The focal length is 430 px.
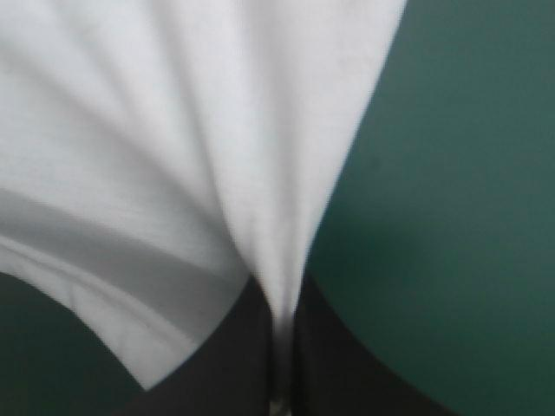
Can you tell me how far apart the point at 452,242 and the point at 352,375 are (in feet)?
0.342

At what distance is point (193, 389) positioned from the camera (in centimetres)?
6.5

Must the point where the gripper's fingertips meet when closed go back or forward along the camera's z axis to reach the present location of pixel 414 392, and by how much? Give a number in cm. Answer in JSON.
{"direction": "back", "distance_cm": 5.6}

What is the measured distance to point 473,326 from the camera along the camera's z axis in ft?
0.532

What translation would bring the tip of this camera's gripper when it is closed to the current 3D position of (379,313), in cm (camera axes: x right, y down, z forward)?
(3.8, 1.5, 4.1)

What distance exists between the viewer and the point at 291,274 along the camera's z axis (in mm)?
113

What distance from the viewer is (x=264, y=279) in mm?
110

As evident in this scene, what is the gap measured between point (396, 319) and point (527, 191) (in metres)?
0.067

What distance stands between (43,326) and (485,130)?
182mm

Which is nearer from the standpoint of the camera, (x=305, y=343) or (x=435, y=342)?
(x=305, y=343)

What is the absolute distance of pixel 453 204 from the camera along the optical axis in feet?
0.521

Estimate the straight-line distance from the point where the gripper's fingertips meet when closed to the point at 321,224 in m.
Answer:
0.046

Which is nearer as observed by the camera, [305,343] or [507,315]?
[305,343]

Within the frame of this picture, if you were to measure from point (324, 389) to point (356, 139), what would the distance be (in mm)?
107

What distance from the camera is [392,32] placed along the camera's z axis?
0.154 meters

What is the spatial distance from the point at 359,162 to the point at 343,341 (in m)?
0.088

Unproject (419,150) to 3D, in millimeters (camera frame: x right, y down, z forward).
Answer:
(53, -14, 158)

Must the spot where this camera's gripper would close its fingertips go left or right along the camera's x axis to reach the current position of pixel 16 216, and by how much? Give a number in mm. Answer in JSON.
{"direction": "left", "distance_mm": 99}

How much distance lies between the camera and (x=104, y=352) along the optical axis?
167mm

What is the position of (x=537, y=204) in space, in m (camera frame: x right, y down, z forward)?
(0.095, 0.006, 0.158)

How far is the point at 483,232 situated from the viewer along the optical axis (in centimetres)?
15.9

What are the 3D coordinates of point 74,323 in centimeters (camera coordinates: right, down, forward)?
(-7.8, 5.2, 16.6)

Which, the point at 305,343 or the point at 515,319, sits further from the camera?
the point at 515,319

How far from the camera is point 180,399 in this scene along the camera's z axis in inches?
2.45

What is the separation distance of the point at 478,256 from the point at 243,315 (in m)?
0.107
